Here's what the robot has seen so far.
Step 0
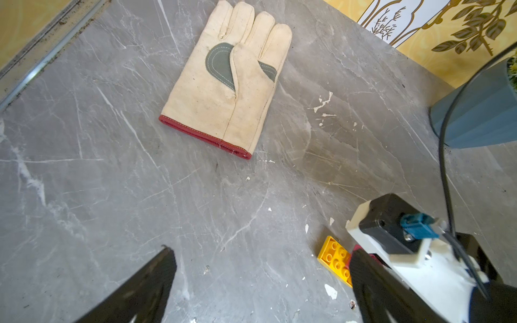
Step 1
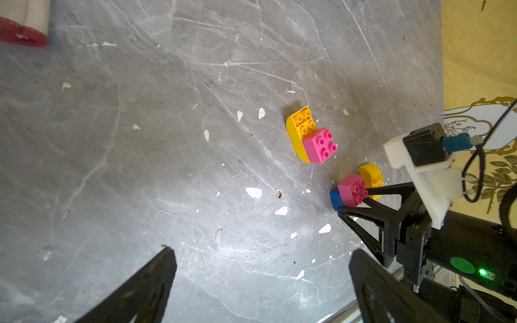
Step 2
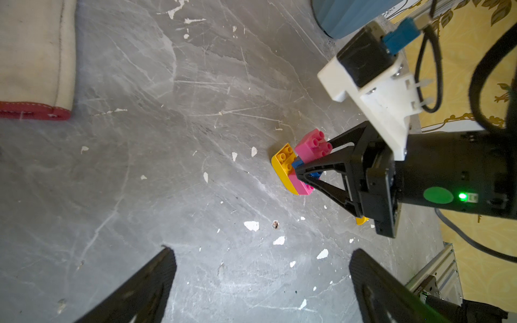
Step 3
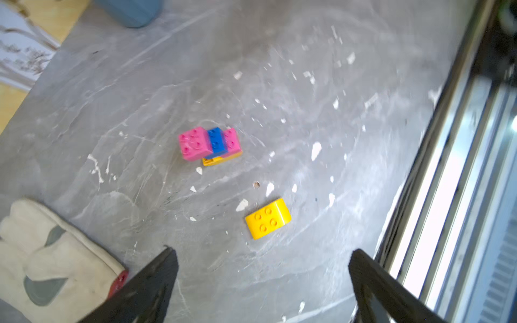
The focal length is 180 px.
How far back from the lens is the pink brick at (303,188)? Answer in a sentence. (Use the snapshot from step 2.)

The distance between the lens and the pink brick at (303,188) is 23 cm.

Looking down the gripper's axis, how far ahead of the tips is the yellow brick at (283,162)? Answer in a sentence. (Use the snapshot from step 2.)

The approach depth from the fingertips to the yellow brick at (283,162) is about 15 cm.

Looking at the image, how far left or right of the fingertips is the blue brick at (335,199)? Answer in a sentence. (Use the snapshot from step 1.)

In the left-right direction, the blue brick at (335,199) is displaced from the claw by 12 cm right.

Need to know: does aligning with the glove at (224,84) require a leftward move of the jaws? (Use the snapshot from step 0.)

Yep.

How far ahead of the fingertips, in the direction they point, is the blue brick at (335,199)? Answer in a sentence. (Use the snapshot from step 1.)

Counting only the direction the gripper points, the blue brick at (335,199) is ahead of the jaw tips by 16 cm.

